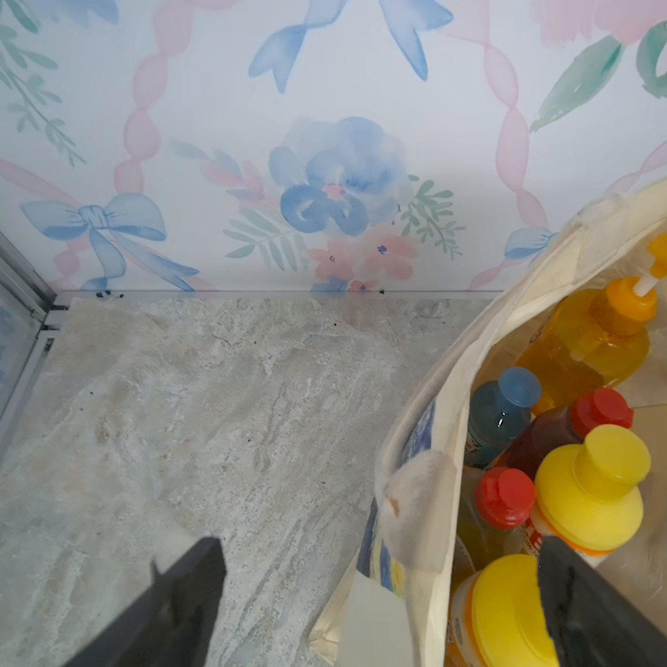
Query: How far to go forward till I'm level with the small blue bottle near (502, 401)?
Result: around 17.0 centimeters
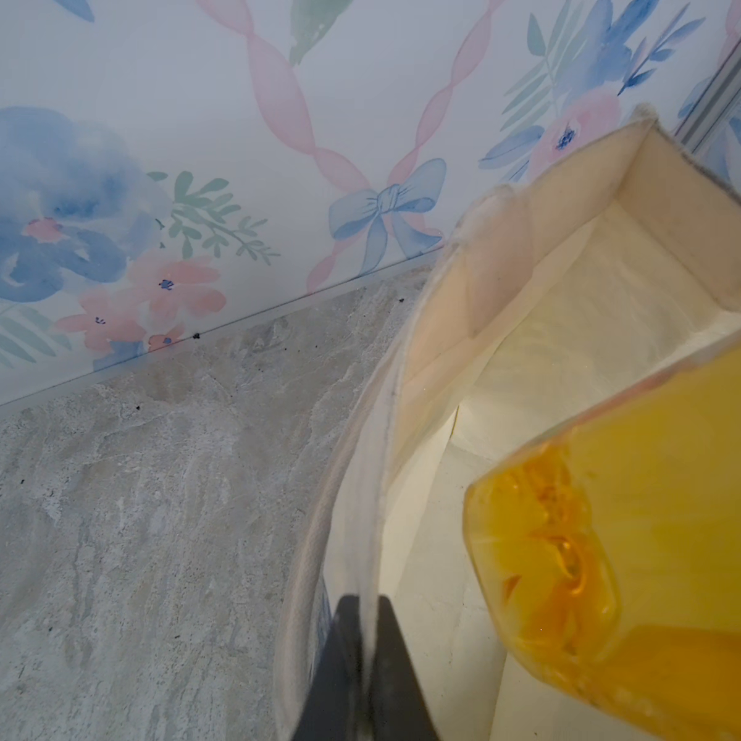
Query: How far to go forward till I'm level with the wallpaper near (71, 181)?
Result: around 25.8 centimeters
